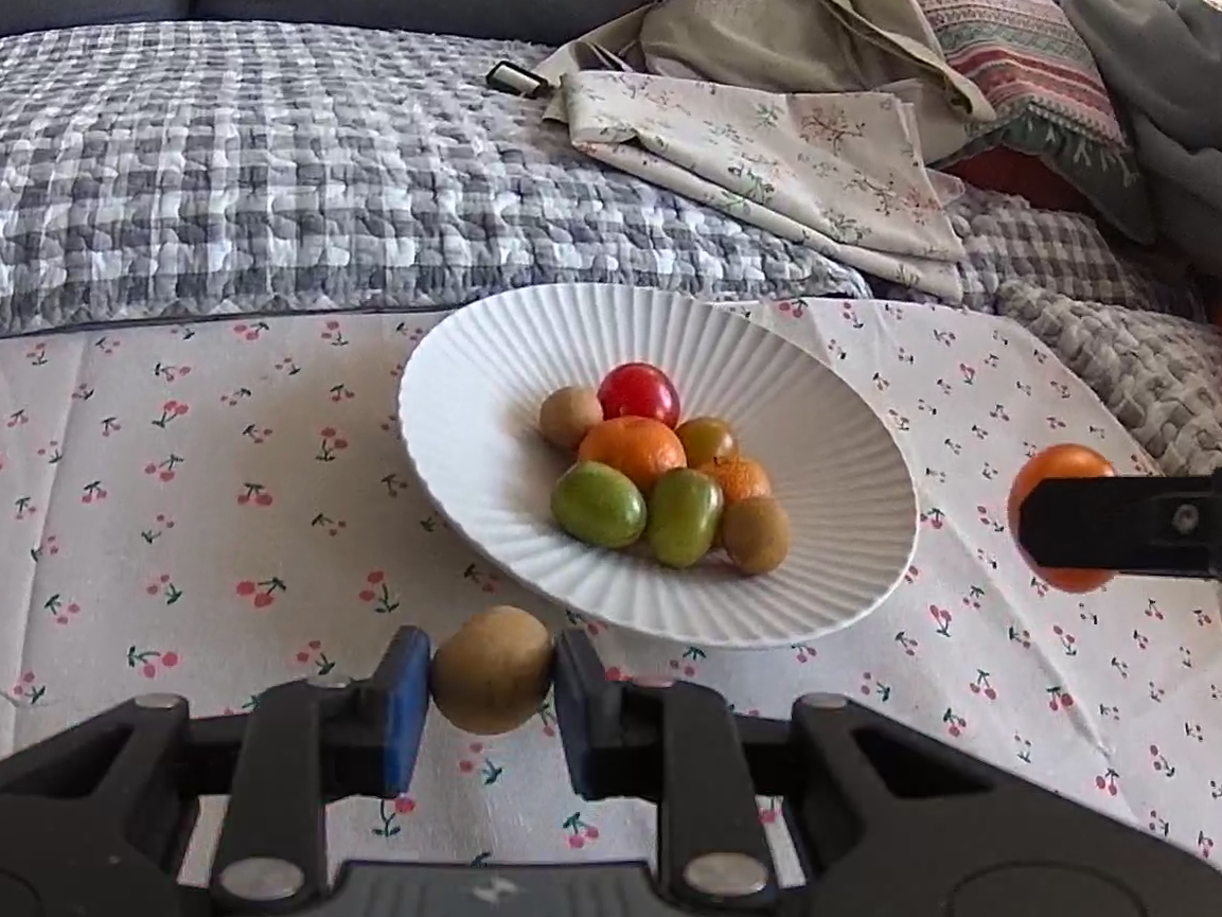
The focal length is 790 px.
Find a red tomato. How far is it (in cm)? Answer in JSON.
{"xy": [636, 391], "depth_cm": 32.7}
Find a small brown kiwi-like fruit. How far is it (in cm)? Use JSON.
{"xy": [754, 525], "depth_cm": 26.8}
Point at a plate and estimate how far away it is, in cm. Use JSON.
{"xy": [482, 372], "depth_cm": 33.4}
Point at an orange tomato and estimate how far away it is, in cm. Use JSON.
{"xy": [1060, 462], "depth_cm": 13.7}
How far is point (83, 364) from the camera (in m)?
0.35
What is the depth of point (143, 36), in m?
0.64
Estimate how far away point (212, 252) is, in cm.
37.7
